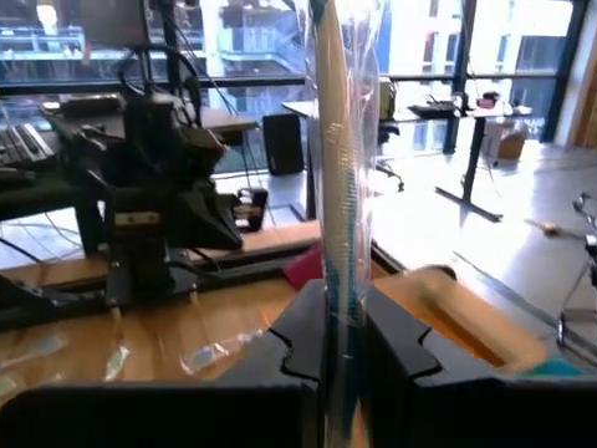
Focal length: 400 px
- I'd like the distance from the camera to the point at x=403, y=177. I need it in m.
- 3.732 m
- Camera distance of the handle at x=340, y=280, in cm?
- 8.7 cm
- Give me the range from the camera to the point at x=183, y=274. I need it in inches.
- 23.7 in
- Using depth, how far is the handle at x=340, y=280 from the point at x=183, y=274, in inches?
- 21.6 in
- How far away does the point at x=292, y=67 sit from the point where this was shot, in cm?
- 346.2 cm
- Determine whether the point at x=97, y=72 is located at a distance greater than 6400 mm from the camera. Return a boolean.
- False
